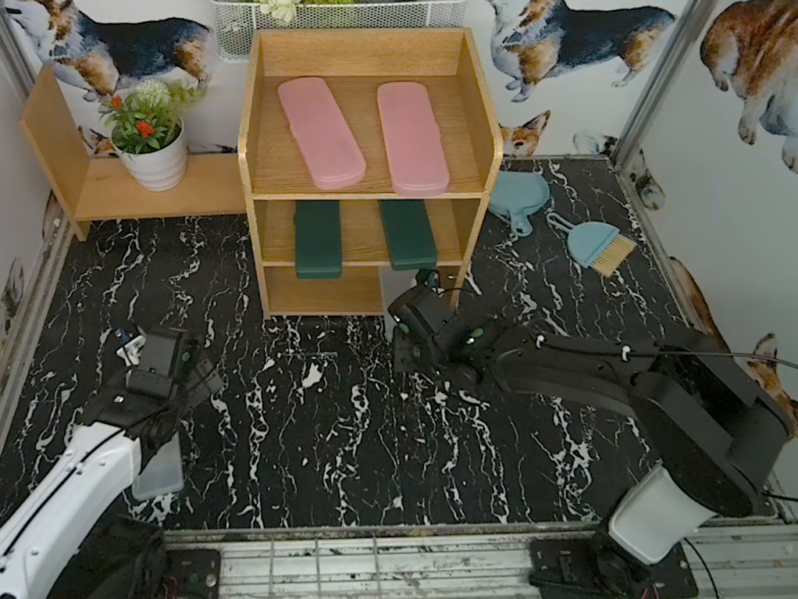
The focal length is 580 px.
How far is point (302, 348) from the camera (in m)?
0.97
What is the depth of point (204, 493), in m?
0.83
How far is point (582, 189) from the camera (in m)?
1.20
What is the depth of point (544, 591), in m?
0.75
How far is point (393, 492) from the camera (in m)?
0.83
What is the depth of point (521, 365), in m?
0.61
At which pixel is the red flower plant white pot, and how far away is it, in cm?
(148, 131), 99.2 cm
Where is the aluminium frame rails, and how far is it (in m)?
(610, 554), 0.665 m
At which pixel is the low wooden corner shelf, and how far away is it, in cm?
(93, 188), 111.7 cm
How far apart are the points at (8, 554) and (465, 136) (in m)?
0.69
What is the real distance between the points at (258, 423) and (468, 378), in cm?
37.5
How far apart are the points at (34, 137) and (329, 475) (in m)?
0.68
